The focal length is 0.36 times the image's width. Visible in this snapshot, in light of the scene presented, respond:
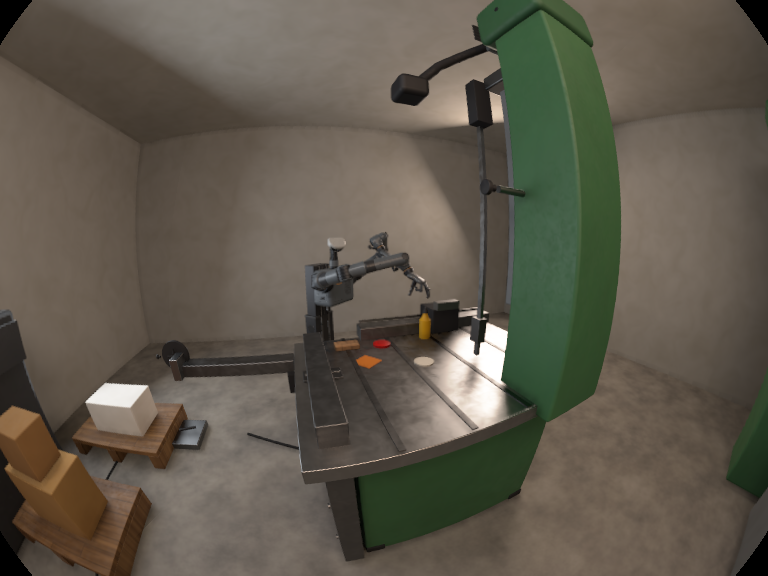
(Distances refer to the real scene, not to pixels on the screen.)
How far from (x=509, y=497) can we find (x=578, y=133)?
6.191 ft

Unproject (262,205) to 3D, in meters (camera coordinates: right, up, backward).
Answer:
(-1.832, 1.244, -3.728)

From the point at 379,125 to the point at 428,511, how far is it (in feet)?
15.31

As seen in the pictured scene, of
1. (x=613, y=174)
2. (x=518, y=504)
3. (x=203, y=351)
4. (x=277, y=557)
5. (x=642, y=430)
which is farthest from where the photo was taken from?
(x=203, y=351)

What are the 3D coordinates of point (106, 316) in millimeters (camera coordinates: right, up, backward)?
(-3678, -378, -2280)

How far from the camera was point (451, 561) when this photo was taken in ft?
2.81

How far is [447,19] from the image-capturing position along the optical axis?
1.40 metres

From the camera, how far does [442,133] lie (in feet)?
13.55

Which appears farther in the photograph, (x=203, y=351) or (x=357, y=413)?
(x=203, y=351)

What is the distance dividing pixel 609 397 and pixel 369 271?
9.192 feet

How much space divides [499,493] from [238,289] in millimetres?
4105

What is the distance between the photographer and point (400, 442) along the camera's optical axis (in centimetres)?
74.4

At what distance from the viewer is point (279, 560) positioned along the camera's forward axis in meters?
0.83

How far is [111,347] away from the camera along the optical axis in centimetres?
231.1

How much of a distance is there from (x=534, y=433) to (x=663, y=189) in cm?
356.0

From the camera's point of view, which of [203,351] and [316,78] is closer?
[316,78]

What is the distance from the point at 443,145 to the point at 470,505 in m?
5.07

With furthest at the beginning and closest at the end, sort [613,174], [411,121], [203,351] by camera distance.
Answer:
[411,121]
[203,351]
[613,174]

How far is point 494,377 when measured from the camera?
112.8 centimetres

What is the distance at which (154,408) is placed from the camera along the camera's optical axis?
5.189ft

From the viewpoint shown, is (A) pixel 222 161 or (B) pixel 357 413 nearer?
(B) pixel 357 413

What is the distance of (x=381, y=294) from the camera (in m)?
4.56

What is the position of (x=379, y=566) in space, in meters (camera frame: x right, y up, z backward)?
(-0.022, -1.384, -0.857)
